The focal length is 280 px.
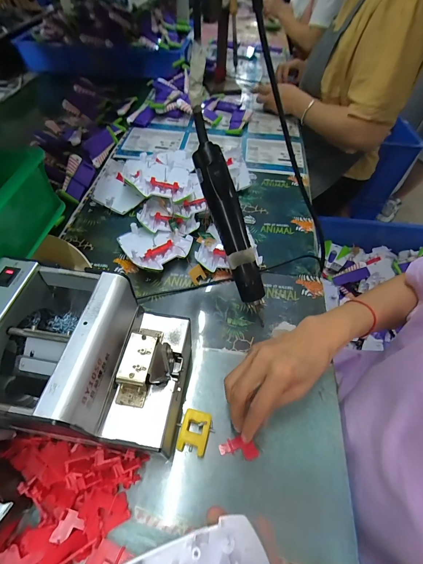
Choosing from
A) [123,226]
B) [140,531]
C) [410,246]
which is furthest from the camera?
[410,246]

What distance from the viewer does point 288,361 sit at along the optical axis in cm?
25.8

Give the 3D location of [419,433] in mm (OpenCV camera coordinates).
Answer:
(169, 124, 225)

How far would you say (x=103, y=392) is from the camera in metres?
0.238

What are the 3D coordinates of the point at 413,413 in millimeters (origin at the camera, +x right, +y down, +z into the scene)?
(172, 112, 236)

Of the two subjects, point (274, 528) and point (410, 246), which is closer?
point (274, 528)

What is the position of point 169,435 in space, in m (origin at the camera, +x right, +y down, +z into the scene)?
(-0.045, 0.163, 0.295)

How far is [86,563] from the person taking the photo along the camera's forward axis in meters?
0.238

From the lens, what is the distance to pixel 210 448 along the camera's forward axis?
0.295m

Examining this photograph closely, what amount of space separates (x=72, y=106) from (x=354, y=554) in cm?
94.7

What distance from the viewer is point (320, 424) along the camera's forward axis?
31.2 centimetres

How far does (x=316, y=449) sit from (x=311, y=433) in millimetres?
16

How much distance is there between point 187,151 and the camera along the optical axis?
0.589 m

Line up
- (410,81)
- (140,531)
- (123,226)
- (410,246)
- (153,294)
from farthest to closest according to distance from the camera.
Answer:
(410,246)
(410,81)
(123,226)
(153,294)
(140,531)

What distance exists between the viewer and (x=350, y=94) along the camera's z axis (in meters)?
0.613

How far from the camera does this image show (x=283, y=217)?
1.737 ft

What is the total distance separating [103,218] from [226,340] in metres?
0.313

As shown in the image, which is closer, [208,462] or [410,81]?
[208,462]

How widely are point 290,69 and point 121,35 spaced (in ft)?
2.047

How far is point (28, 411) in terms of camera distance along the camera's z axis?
0.605 feet

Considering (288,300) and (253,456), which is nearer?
(253,456)

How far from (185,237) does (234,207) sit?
138 mm

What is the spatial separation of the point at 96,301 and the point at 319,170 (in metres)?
0.684
